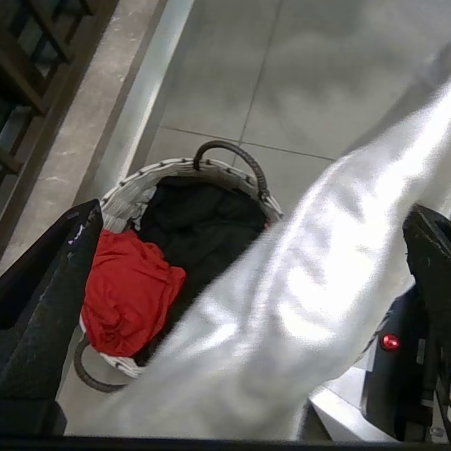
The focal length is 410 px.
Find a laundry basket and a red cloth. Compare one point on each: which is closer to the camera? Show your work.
Laundry basket: at (167, 172), depth: about 73.4 cm
Red cloth: at (129, 294), depth: about 64.6 cm
Depths: 64.6 < 73.4
Closer: red cloth
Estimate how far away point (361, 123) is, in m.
1.078
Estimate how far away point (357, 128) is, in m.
1.073
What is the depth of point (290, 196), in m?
1.021
